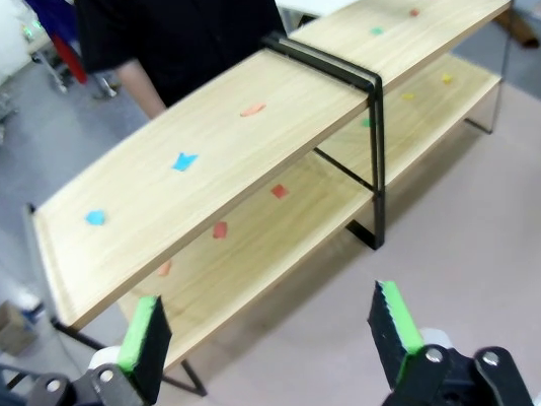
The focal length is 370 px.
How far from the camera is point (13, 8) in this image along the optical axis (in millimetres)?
3828

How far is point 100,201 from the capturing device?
38.9 cm

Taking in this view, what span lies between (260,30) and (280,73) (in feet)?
1.45

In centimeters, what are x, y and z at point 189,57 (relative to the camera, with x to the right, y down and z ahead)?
(-17.9, -32.4, 76.1)

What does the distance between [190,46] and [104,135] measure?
230.0 cm

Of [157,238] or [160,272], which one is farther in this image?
[160,272]

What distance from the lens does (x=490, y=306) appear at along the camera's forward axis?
52.5 centimetres

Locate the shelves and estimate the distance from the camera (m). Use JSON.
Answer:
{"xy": [217, 139], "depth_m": 0.397}

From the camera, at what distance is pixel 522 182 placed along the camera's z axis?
0.64 m

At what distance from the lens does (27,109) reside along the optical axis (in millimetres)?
3662

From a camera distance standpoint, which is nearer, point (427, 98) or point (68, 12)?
point (427, 98)

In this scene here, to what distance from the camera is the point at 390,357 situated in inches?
4.22

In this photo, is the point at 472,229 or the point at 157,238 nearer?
the point at 157,238

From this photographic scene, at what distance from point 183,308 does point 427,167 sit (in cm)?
55.4

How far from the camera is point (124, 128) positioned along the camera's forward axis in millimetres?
2697

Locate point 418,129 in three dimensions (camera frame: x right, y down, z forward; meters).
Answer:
(0.252, -0.125, 0.581)

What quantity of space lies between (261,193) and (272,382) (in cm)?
30.6

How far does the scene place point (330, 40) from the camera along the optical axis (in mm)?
470
